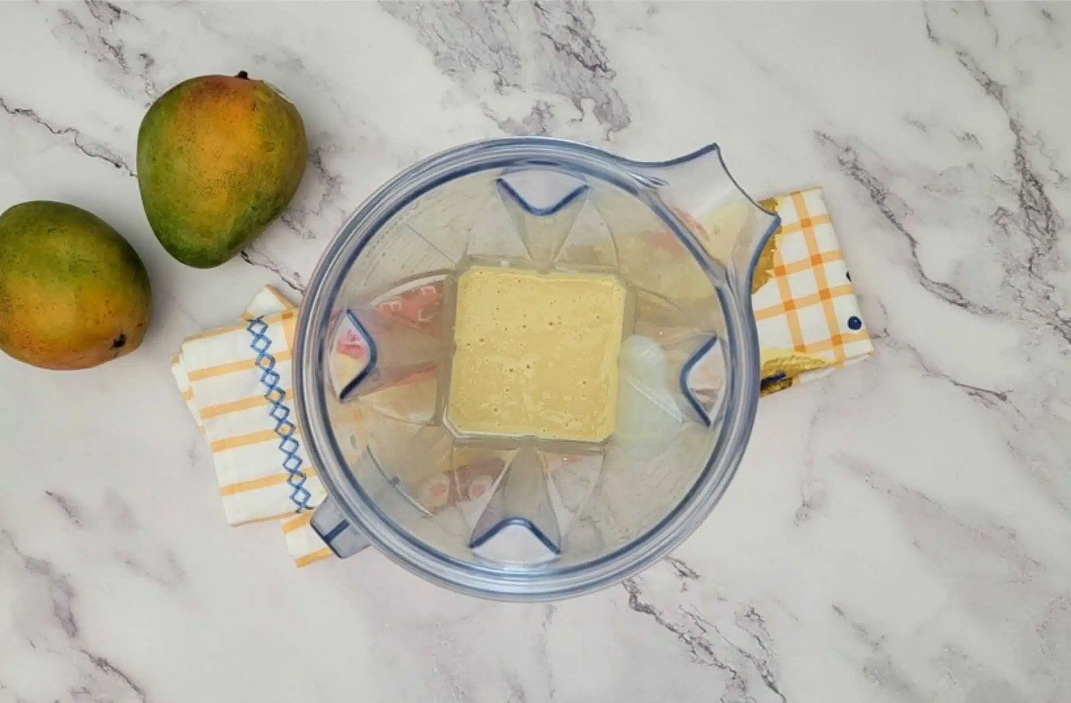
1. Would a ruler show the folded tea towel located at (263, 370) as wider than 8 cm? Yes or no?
yes
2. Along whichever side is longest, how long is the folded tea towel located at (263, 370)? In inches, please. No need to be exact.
approx. 13 in
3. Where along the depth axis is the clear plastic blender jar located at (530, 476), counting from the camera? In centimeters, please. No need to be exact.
approx. 72 cm
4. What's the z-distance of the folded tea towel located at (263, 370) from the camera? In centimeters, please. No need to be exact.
approx. 77 cm
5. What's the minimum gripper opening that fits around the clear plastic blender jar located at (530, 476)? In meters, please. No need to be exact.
approx. 0.21 m
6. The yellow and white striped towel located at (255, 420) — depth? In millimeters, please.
approx. 768 mm
